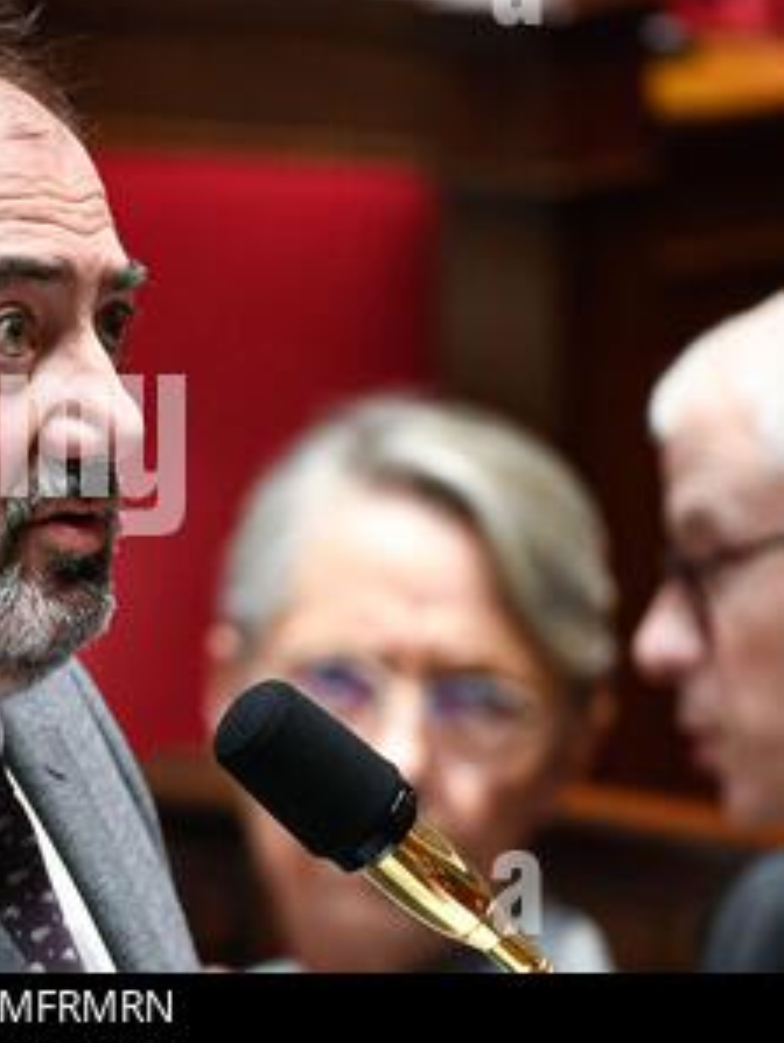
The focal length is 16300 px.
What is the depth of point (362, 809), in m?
5.304
